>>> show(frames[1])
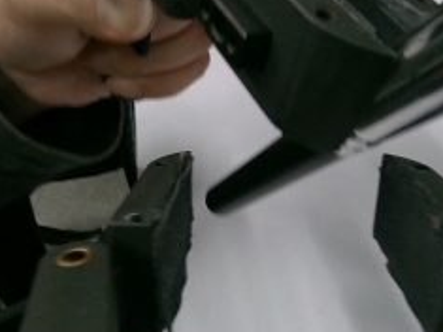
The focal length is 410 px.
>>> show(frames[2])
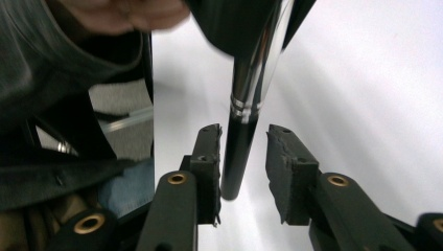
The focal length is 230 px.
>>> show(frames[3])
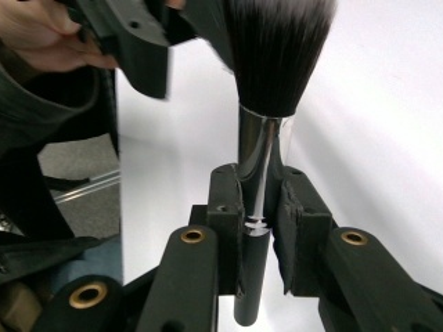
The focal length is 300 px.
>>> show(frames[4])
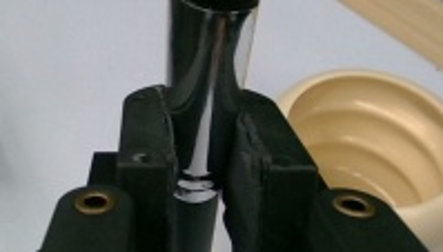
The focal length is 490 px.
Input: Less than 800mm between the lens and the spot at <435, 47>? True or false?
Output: True
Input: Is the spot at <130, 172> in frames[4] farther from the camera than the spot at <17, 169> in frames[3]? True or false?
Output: False
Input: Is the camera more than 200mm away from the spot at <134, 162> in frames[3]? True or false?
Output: True
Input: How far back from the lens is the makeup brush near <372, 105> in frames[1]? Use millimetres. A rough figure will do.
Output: 49
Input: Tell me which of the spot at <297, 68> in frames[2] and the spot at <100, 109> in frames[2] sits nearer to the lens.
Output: spot at <297, 68> in frames[2]
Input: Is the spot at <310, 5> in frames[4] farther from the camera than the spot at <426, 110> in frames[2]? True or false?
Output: True
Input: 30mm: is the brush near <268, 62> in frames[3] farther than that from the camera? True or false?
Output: True
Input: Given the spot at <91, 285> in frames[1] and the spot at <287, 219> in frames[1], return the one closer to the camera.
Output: spot at <91, 285> in frames[1]
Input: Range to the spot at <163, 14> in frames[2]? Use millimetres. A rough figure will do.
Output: 149
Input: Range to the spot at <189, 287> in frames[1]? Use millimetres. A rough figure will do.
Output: 228
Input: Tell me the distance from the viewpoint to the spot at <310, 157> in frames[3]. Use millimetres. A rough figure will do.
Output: 253
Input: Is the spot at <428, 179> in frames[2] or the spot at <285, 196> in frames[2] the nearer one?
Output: spot at <285, 196> in frames[2]
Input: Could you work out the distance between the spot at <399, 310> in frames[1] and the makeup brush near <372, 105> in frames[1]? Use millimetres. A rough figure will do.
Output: 156
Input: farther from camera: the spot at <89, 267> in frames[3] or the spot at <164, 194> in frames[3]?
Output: spot at <89, 267> in frames[3]
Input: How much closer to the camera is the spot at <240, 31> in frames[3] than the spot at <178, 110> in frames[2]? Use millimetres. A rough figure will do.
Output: 200
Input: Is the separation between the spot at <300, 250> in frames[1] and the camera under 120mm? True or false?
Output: False
